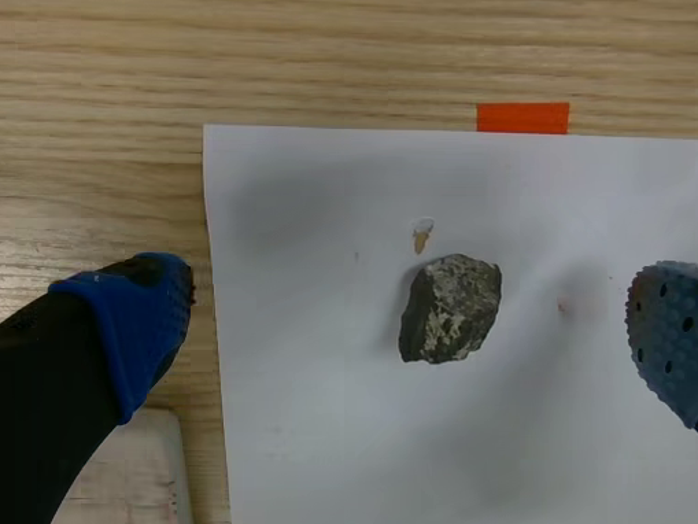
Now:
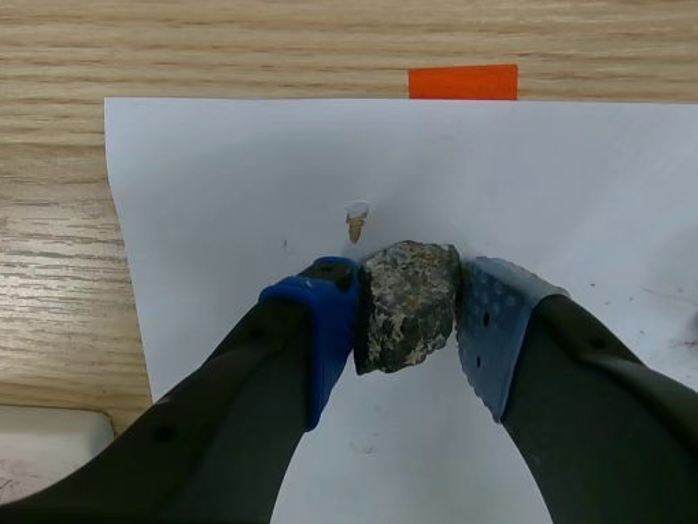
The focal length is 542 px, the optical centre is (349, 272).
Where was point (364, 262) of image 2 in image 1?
[425, 266]
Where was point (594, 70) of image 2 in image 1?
[631, 109]
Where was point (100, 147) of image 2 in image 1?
[198, 166]
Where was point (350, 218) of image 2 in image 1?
[416, 232]
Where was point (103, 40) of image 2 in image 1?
[210, 72]
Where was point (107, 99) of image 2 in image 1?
[206, 125]
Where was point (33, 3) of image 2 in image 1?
[150, 38]
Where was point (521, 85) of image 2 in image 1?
[571, 120]
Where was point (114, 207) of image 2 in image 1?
[205, 220]
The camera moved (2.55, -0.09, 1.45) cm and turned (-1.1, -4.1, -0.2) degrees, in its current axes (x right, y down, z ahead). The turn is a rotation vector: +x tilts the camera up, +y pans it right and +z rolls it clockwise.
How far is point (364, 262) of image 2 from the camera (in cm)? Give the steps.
Match in image 1: (425, 266)
Lens distortion: small
With the camera's turn undone = (425, 266) rotated by (1.1, 4.1, 0.2) degrees = (465, 256)
Disparity in x = 465 − 364 = 101 px
Pixels from centre = 465 − 349 = 116 px
Depth = (focal length × move right − pixels from centre × move ahead) ÷ disparity = (542 × 2.55 − 116 × 1.45) ÷ 101 = (1382.1 − 168.2) ÷ 101 = 1213.9 ÷ 101 = 12.0 cm
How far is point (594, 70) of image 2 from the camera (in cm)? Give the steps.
Match in image 1: (631, 109)
Lens distortion: small
With the camera's turn undone = (631, 109) rotated by (1.1, 4.1, 0.2) degrees = (685, 92)
Disparity in x = 685 − 594 = 91 px
Pixels from centre = 685 − 349 = 336 px
Depth = (focal length × move right − pixels from centre × move ahead) ÷ disparity = (542 × 2.55 − 336 × 1.45) ÷ 91 = (1382.1 − 487.2) ÷ 91 = 894.9 ÷ 91 = 9.8 cm
